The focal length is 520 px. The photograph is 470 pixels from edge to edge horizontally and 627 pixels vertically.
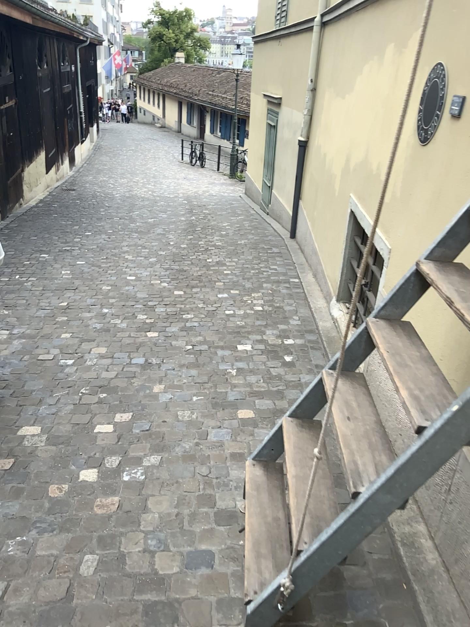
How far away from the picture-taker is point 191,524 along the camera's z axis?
1962 millimetres

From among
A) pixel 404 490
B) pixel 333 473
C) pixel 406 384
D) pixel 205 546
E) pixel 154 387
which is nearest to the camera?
pixel 404 490

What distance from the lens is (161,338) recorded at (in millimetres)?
3779

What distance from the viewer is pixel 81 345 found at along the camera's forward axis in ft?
11.9

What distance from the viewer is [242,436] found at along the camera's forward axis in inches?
101

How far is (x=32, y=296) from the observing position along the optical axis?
464cm

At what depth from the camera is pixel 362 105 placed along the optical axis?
3824 millimetres

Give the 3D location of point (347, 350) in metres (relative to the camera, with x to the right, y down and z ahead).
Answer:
(0.39, 0.15, 1.77)

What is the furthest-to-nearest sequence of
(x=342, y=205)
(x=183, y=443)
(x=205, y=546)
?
(x=342, y=205) → (x=183, y=443) → (x=205, y=546)

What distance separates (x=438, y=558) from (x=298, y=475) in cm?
55

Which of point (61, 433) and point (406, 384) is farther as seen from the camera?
point (61, 433)

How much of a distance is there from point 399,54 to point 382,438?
8.27 feet

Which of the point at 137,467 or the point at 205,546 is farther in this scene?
the point at 137,467

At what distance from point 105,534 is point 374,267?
249 centimetres

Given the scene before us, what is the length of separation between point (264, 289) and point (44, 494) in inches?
123

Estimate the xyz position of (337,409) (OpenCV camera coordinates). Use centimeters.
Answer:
(30, 30, 151)

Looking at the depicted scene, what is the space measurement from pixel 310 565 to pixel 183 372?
78.2 inches

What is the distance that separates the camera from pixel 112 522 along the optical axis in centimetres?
196

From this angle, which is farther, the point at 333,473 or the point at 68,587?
the point at 68,587

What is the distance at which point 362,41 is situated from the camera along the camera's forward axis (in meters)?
4.09

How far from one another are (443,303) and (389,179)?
997 mm

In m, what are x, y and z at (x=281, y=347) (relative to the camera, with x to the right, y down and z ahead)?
(0.33, 0.29, 3.65)

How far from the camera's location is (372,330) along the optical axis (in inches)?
60.4
